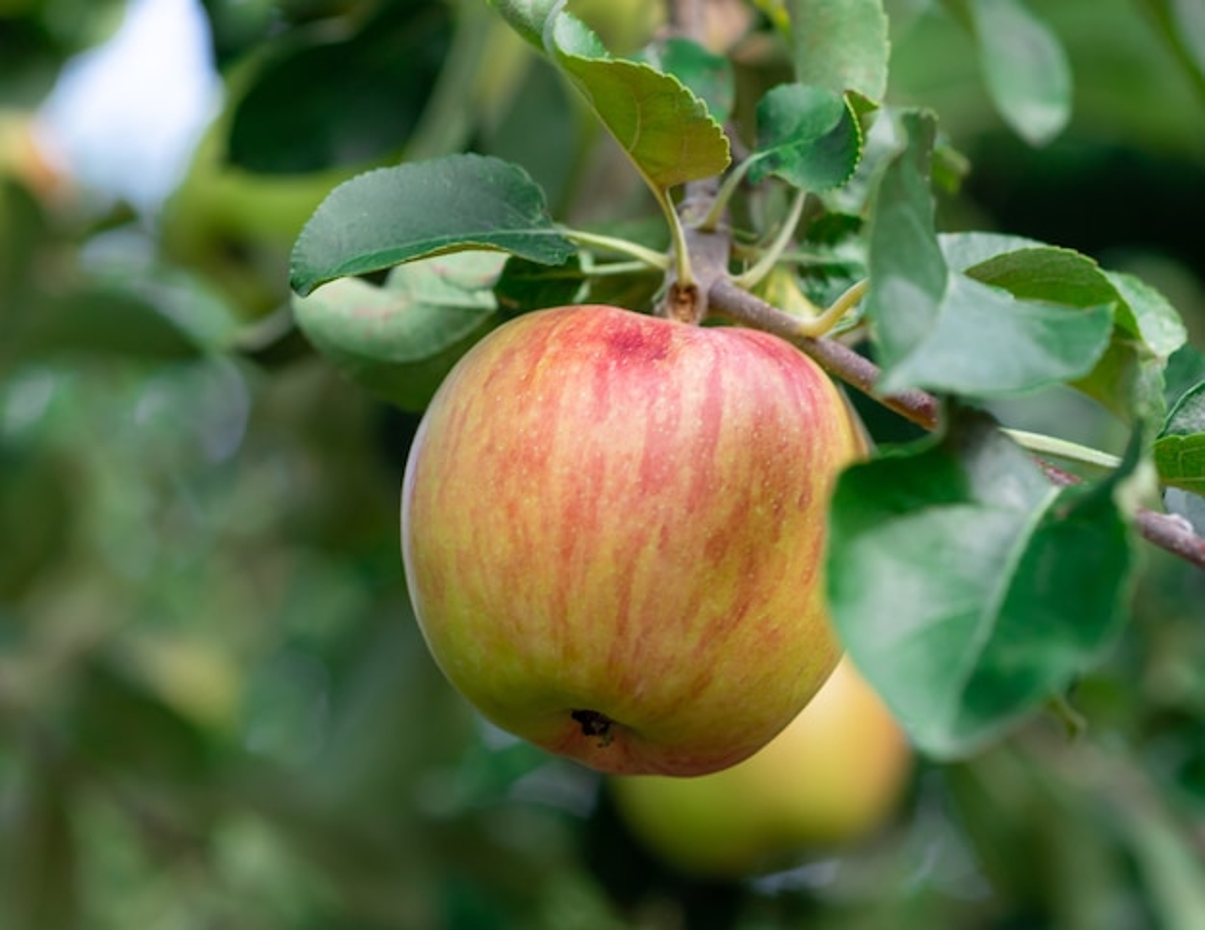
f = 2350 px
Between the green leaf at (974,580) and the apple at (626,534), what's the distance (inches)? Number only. 2.4
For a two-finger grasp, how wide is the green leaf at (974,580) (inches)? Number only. 1.7
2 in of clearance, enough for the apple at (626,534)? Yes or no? no
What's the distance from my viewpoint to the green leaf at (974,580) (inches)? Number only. 13.8
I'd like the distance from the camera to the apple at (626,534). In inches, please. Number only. 15.1
